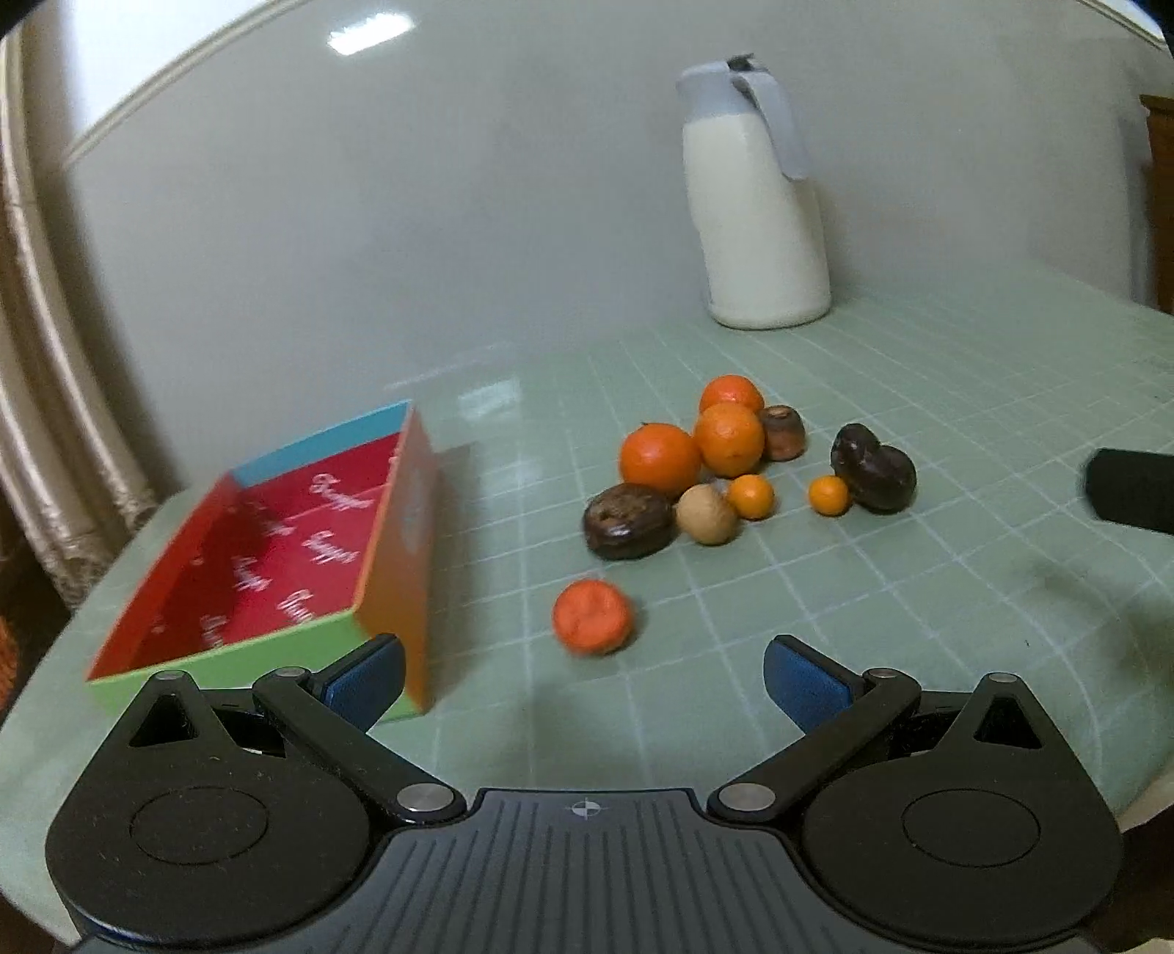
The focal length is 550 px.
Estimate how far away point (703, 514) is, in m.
0.232
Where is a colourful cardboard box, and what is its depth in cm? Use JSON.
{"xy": [303, 558], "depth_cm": 32.8}
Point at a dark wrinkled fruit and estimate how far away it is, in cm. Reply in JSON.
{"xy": [878, 472], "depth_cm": 21.3}
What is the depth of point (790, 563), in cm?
21.9
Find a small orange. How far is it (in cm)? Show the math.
Position in the image: (731, 439)
Edge pixels: (700, 451), (763, 424)
Size in pixels = sqrt((763 - 700)^2 + (451 - 424)^2) = 69 px
Physical size: about 3.6 cm
Depth = focal length * physical size / size in pixels = 550 * 3.6 / 69 = 28.7 cm
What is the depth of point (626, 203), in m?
0.520
